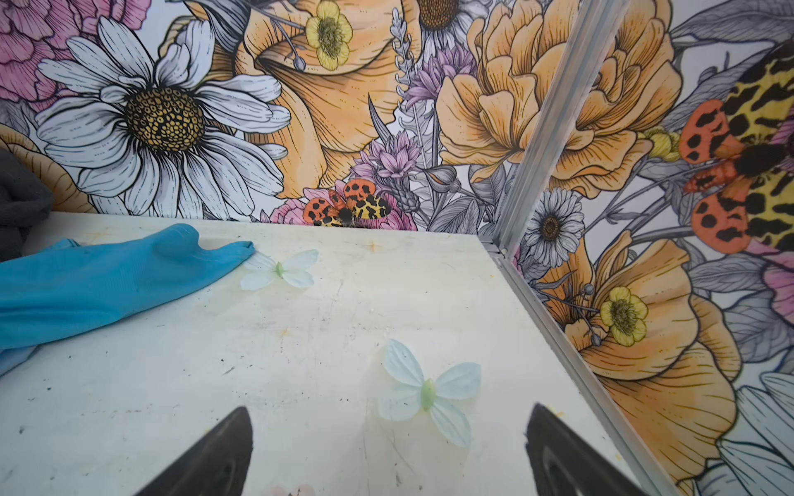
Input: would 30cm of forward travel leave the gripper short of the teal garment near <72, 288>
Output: No
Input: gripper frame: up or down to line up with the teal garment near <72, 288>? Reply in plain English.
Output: For pointing at the teal garment near <72, 288>, the required vertical shift in the tool frame is down.
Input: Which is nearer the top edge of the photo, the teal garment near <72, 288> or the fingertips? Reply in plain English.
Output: The teal garment near <72, 288> is closer to the top edge than the fingertips.
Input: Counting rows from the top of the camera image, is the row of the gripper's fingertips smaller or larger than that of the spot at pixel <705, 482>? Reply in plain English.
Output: The row number is smaller for the gripper's fingertips.
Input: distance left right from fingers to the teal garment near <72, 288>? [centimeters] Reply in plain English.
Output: In the left-right direction, the teal garment near <72, 288> is displaced from the claw by 27.7cm to the left.
